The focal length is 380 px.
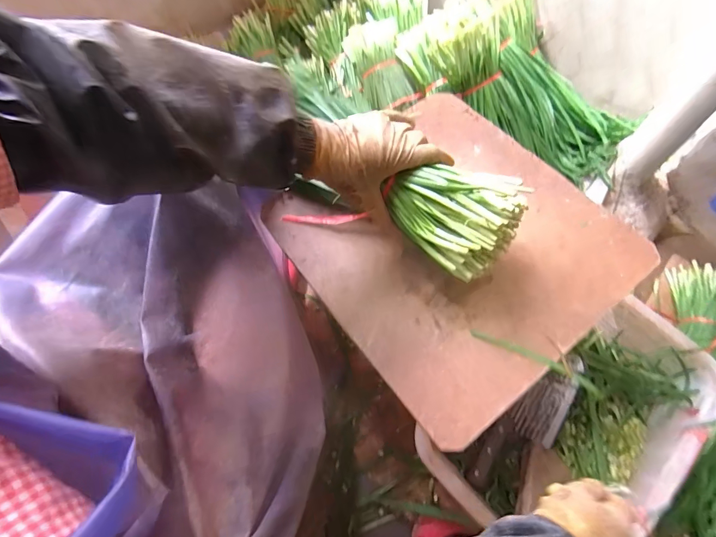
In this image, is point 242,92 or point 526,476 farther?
point 526,476

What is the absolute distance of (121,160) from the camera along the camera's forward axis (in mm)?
274

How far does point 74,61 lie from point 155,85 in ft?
0.176

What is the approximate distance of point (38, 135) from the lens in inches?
9.18

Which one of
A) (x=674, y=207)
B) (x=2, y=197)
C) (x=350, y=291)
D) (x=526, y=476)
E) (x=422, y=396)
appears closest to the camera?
(x=2, y=197)

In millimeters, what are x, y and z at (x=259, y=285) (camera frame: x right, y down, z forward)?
(-117, 20, 459)

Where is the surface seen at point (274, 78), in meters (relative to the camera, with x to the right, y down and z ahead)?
(-0.067, -0.152, 0.309)

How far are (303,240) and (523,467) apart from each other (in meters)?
0.489

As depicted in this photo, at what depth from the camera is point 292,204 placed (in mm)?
547

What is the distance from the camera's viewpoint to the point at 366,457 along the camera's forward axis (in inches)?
27.10

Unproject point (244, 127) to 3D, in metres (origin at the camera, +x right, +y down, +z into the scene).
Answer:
(-0.094, -0.117, 0.319)

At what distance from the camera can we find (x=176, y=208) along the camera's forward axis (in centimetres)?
39.8

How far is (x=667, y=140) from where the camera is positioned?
704mm

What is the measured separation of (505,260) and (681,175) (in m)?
0.620

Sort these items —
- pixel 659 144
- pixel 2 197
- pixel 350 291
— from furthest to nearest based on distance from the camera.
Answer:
pixel 659 144 > pixel 350 291 > pixel 2 197

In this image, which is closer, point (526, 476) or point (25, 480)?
point (25, 480)

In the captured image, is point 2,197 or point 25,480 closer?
point 25,480

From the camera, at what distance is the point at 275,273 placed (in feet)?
1.604

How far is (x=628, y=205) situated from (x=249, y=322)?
812 mm

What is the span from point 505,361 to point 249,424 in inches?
11.16

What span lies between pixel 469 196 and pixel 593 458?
1.663ft

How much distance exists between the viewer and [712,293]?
0.744m

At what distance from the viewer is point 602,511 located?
370mm
